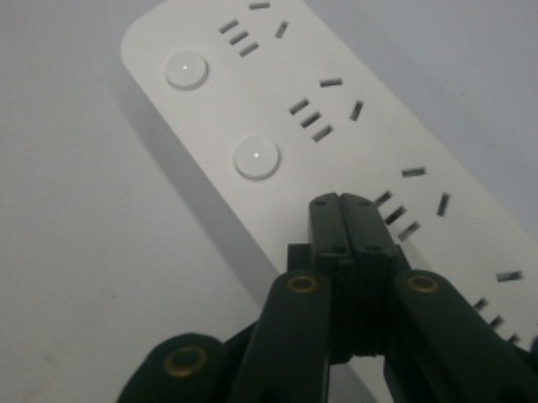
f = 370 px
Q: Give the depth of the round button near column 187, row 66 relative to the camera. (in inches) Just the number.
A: 5.0
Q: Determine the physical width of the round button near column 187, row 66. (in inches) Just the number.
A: 0.6
